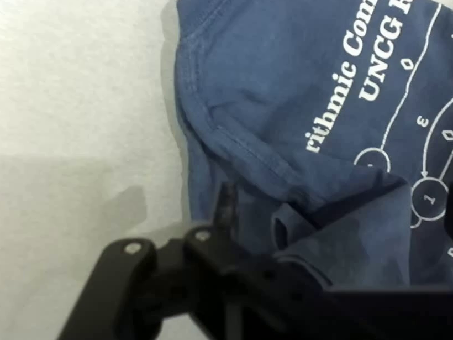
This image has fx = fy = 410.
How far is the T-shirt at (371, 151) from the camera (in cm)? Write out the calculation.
Physical size ≈ 17.7 cm
Edge pixels: (313, 274), (442, 5)
Size in the image = √((442 - 313)² + (274 - 5)²) = 298 px
Depth = focal length × physical size / size in the image = 410 × 17.7 / 298 = 24.4 cm
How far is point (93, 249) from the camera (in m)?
0.247
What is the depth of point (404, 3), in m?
0.241
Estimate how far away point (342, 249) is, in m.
0.226
